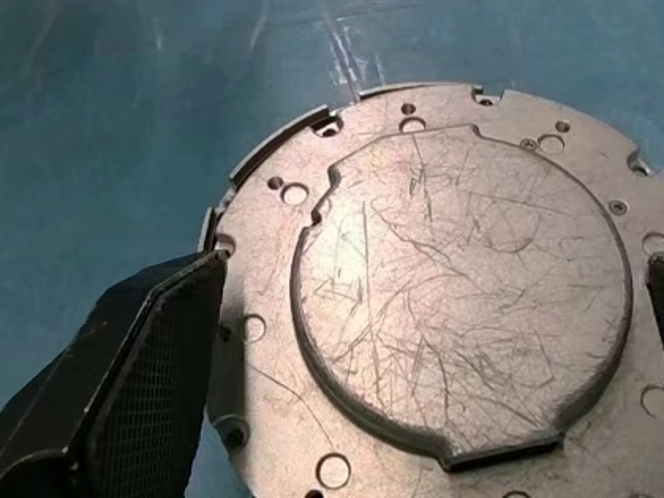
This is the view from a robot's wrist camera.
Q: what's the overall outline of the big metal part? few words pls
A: Roughly circular, with small edge notches
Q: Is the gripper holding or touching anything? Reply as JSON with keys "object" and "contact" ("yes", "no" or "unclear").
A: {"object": "metal disc", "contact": "unclear"}
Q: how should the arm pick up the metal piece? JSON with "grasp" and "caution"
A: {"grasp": "close the fingers on opposite sides of the outer rim", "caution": "keep the fingertips clear of the rim notches and the thin strips along the edge"}
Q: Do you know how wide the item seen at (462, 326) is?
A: roughly 5.3 centimetres
